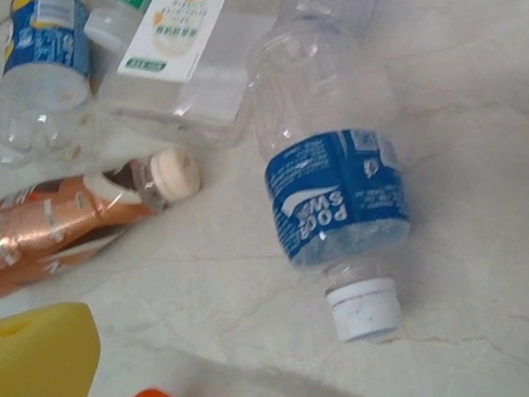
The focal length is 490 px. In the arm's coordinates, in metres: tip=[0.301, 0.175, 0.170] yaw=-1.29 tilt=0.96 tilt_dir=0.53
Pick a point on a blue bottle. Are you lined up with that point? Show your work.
Blue bottle: pixel (337, 197)
Where the gripper would land if it went straight down: (452, 359)
Error right in the image ~ -0.034 m
Error up in the image ~ 0.062 m
Image right, in the arm's axes = (cos(yaw), sin(yaw)) = (cos(-1.29), sin(-1.29)) = (0.277, -0.961)
Image up, in the arm's axes = (-sin(yaw), cos(yaw)) = (0.961, 0.277)
Move = error right * image right + error up * image up = -0.034 * (0.277, -0.961) + 0.062 * (0.961, 0.277) = (0.050, 0.050) m
Target = tip + move = (0.301, 0.175) + (0.050, 0.050) = (0.351, 0.225) m
Length of the move = sqrt(0.050**2 + 0.050**2) = 0.071 m
Lined up (within 0.02 m)? 0.071 >= 0.02, so no
